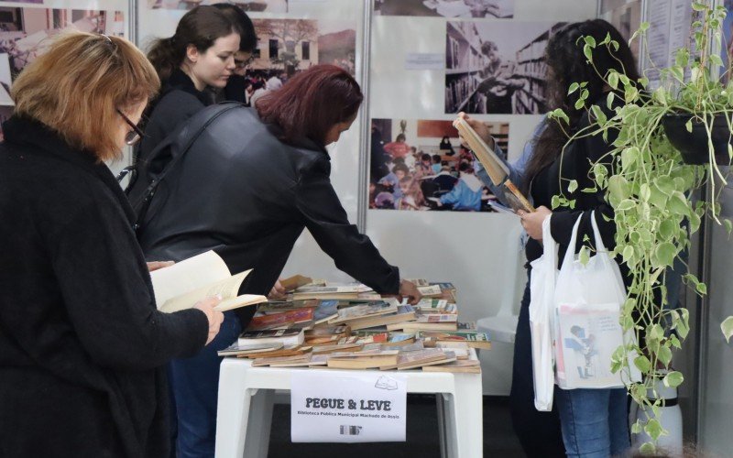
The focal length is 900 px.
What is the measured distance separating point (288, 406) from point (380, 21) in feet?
6.18

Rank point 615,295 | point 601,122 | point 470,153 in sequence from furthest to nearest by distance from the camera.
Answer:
point 470,153
point 615,295
point 601,122

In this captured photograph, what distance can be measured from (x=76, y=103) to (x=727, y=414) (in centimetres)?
225

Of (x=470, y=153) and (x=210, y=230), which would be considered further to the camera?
(x=470, y=153)

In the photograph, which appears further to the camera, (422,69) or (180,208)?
(422,69)

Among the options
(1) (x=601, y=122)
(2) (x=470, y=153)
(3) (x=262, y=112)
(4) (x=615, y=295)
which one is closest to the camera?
(1) (x=601, y=122)

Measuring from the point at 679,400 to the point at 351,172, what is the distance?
70.6 inches

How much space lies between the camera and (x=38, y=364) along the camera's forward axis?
159 cm

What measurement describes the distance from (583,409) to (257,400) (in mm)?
1065

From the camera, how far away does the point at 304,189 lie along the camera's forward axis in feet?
8.24

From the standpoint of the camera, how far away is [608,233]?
7.55 feet

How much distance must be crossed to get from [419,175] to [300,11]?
36.8 inches

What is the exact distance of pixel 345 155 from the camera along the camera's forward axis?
4.25 meters

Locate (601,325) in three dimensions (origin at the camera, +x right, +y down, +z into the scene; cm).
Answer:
(58, 24, 223)

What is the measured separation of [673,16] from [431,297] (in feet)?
4.45

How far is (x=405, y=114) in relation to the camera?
13.8ft

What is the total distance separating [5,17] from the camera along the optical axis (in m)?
4.15

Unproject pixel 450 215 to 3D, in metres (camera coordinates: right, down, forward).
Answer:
(0.40, -0.06, 4.25)

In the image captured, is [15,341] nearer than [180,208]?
Yes

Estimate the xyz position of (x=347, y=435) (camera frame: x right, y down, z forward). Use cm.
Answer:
(-5, 50, 219)

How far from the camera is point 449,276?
4.29 m

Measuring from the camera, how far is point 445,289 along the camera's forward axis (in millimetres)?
3035

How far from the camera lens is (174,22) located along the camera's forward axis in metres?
4.16
